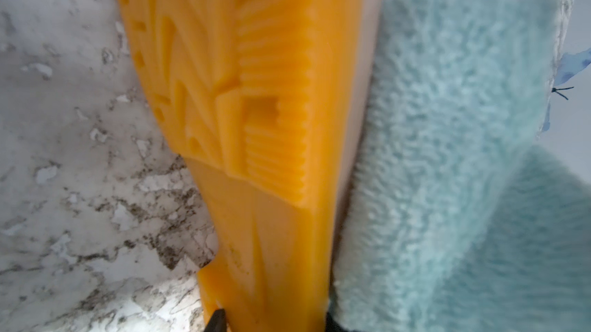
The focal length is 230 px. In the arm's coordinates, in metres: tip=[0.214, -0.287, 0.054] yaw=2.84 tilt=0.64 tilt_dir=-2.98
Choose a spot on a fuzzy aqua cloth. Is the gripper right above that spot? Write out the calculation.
Fuzzy aqua cloth: pixel (463, 266)
Where the gripper would land: (265, 318)
Error right in the picture ≈ 0.030 m
Error up in the picture ≈ 0.036 m
Picture right, in the arm's axes = (cos(yaw), sin(yaw)) = (cos(2.84), sin(2.84)) = (-0.955, 0.297)
Picture up, in the arm's axes = (-sin(yaw), cos(yaw)) = (-0.297, -0.955)
Move = error right × picture right + error up × picture up = 0.030 × (-0.955, 0.297) + 0.036 × (-0.297, -0.955) = (-0.039, -0.025) m
Goal = tip + move = (0.214, -0.287) + (-0.039, -0.025) = (0.175, -0.312) m
Distance to move = √((-0.039)² + (-0.025)²) = 0.046 m
Lined up (within 0.02 m)? 0.046 ≥ 0.02, so no
